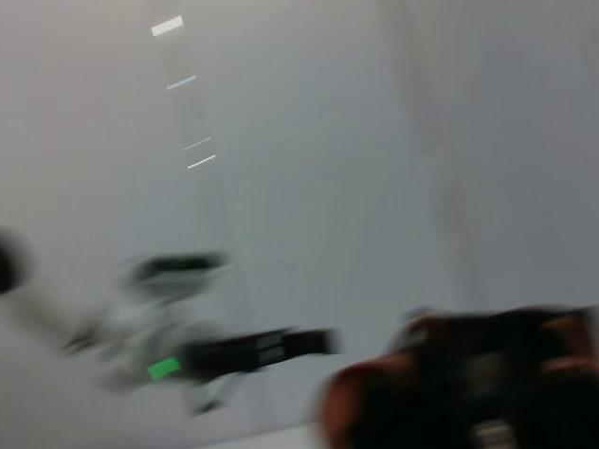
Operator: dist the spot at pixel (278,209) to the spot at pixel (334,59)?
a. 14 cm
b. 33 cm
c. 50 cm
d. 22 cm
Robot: d. 22 cm
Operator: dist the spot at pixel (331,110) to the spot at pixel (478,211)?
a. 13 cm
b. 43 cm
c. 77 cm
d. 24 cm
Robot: d. 24 cm
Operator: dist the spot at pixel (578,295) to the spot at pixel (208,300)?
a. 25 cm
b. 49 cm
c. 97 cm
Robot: b. 49 cm
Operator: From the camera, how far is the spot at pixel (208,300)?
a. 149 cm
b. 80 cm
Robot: b. 80 cm
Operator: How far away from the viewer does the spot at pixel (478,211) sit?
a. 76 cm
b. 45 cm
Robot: a. 76 cm
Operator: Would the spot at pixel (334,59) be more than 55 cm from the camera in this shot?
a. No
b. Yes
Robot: b. Yes
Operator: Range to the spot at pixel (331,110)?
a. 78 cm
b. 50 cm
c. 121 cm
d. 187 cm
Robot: a. 78 cm
